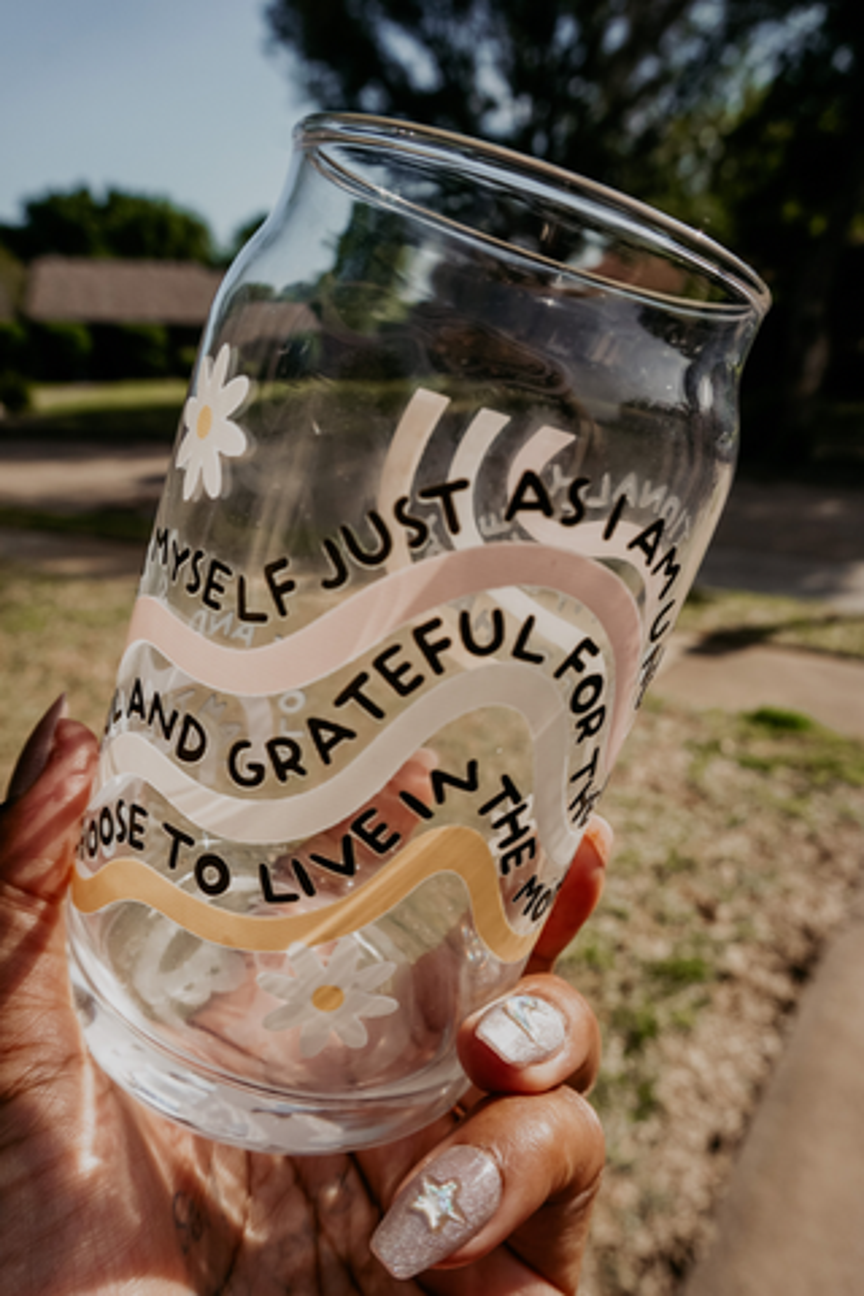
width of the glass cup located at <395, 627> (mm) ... 65
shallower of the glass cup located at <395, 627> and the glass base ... glass cup
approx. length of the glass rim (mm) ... 61
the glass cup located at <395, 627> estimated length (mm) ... 129
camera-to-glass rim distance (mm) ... 140
